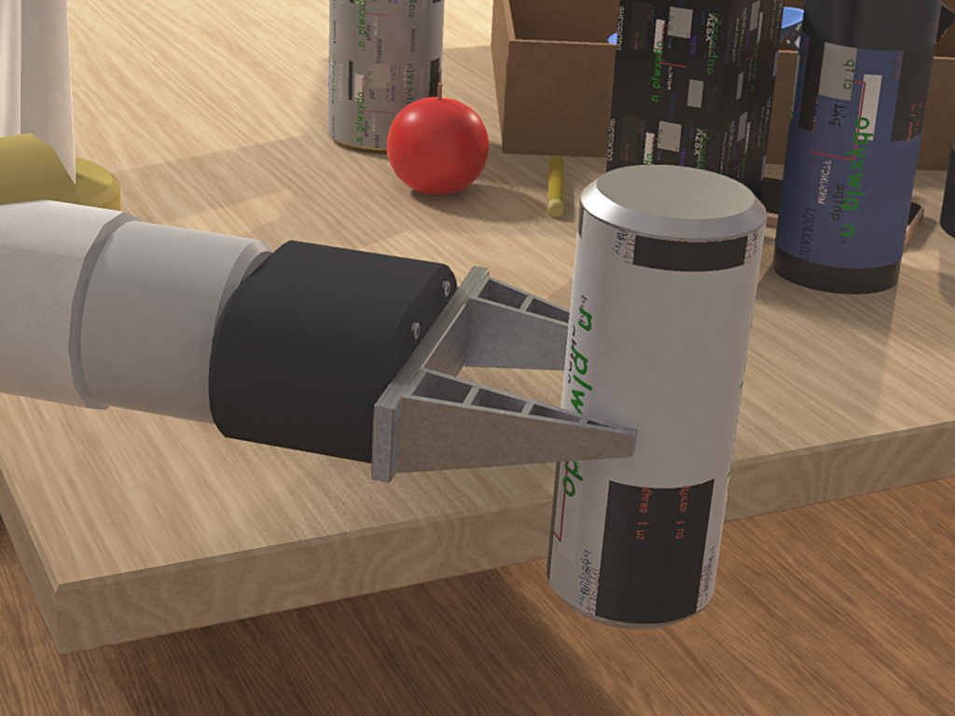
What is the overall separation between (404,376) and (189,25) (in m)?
0.987

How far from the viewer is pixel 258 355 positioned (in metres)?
0.500

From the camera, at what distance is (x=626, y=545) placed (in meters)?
0.509

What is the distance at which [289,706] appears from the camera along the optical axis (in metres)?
1.733

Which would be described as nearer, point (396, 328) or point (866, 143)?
point (396, 328)

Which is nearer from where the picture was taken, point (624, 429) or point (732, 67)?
point (624, 429)

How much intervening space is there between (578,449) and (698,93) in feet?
1.453

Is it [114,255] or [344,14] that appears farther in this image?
[344,14]

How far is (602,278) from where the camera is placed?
18.95 inches

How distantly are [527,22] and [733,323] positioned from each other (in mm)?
945

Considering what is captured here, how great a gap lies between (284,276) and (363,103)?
1.945 ft

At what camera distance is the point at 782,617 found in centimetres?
193.0

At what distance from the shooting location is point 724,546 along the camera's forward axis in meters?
2.070

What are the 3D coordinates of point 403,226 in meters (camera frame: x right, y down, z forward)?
(-0.043, -0.076, 0.990)

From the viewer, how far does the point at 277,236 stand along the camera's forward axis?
965mm

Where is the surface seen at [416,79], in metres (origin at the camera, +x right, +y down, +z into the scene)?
(-0.039, -0.178, 1.098)

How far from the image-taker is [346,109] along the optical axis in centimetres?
110.8

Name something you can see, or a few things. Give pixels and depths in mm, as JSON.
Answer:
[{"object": "can", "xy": [657, 383], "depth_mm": 485}]
